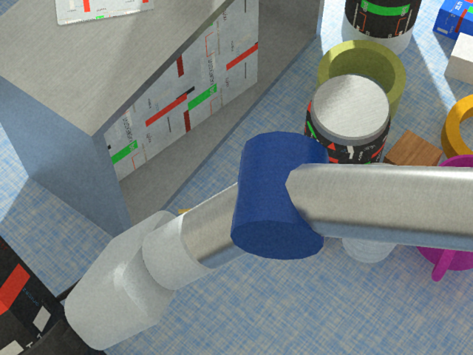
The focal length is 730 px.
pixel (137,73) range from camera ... 614 millimetres
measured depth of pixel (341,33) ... 916 millimetres
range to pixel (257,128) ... 852 millimetres
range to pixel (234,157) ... 833 millimetres
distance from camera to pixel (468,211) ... 375 millimetres
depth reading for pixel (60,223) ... 795 millimetres
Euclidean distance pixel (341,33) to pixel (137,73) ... 383 millimetres
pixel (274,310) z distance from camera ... 744 millimetres
